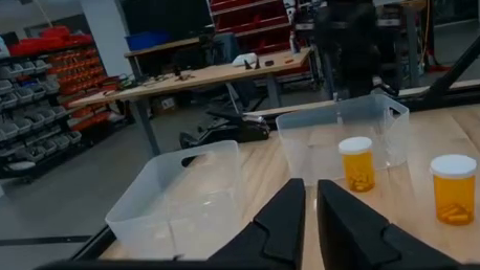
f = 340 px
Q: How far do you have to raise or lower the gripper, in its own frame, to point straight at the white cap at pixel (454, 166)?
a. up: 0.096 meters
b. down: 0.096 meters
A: b
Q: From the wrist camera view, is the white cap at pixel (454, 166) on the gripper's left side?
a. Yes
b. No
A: b
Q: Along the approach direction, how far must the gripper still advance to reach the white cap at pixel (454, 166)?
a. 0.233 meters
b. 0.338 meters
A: a
